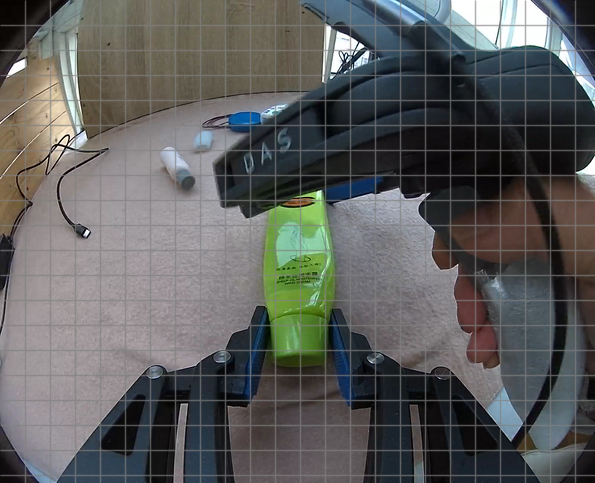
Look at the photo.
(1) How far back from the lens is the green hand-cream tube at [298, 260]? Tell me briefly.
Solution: It's 124 millimetres away.
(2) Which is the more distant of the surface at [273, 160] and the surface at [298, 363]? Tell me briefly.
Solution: Farther: the surface at [298, 363]
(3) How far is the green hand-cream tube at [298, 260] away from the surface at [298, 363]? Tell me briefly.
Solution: I'd say 54 millimetres.
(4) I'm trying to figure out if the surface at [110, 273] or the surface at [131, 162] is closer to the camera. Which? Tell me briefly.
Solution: the surface at [110, 273]
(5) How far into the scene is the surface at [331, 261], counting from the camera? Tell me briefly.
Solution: The surface at [331, 261] sits about 128 millimetres away.
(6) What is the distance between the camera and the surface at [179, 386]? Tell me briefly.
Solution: Depth: 63 millimetres.
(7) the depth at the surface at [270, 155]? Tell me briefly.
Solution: 62 millimetres.
